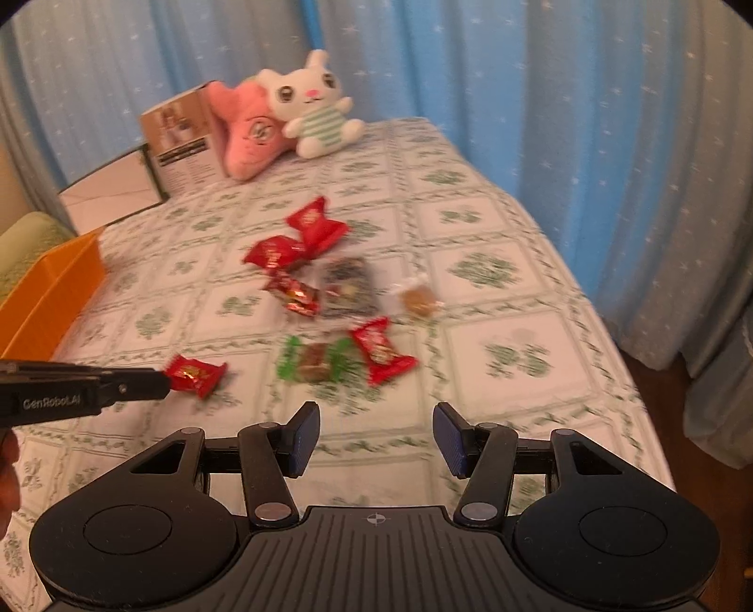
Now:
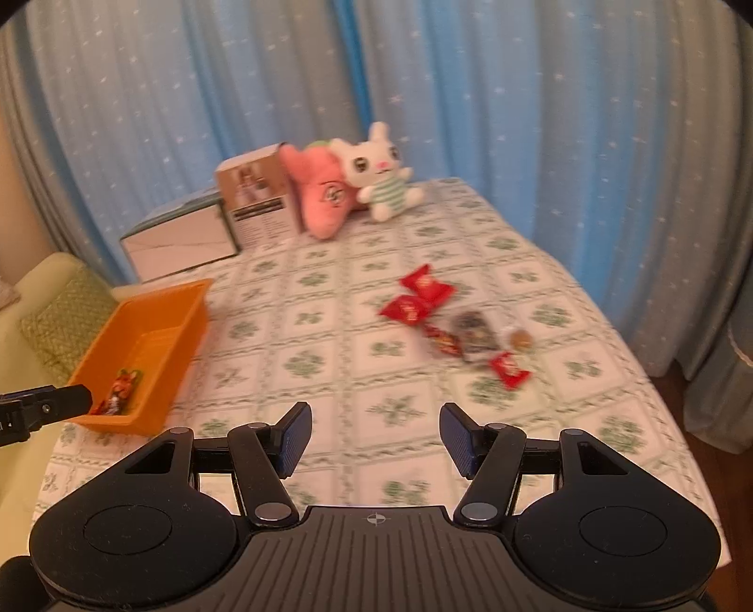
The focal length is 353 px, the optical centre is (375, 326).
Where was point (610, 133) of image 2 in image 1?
[613, 77]
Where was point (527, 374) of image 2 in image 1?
[410, 362]
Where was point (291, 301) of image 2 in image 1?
[175, 249]
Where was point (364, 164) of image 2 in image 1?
[289, 93]
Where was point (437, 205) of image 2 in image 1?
[383, 141]
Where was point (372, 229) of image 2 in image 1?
[298, 167]
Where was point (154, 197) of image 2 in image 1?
[117, 151]
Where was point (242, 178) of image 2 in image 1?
[165, 119]
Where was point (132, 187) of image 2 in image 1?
[98, 142]
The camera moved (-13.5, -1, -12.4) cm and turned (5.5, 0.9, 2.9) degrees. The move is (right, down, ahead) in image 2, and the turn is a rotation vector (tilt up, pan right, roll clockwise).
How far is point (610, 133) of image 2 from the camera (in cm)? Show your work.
Match in image 1: (613, 77)
Lens distortion: too large to triangulate
Depth by eye ~ 66.2 cm
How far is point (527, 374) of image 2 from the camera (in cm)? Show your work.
Match in image 1: (410, 362)
Lens distortion: too large to triangulate
Depth by eye ~ 32.5 cm
